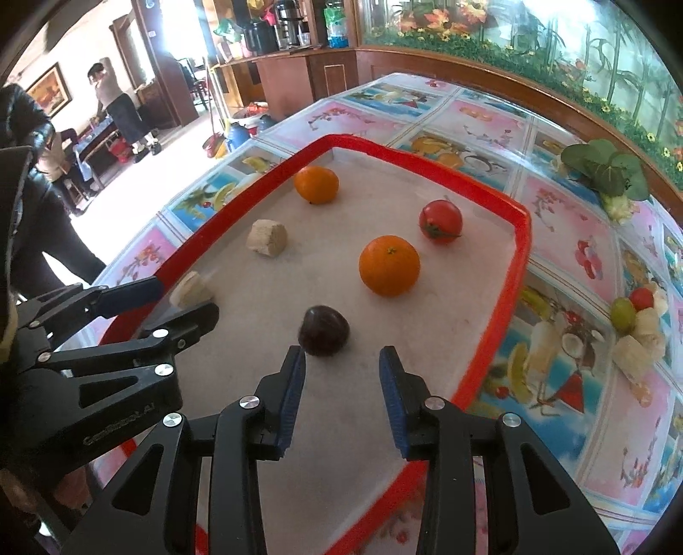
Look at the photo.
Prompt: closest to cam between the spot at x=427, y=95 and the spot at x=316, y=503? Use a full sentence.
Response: Comparing the spot at x=427, y=95 and the spot at x=316, y=503, the smaller distance from the camera belongs to the spot at x=316, y=503.

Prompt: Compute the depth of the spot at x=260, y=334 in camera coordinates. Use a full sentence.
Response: The spot at x=260, y=334 sits 156 millimetres from the camera.

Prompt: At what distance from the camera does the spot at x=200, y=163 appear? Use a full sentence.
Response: In camera coordinates, the spot at x=200, y=163 has a depth of 1782 millimetres.

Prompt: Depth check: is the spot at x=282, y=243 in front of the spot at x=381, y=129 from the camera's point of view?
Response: Yes

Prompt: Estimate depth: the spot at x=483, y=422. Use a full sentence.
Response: The camera is separated from the spot at x=483, y=422 by 68 millimetres.

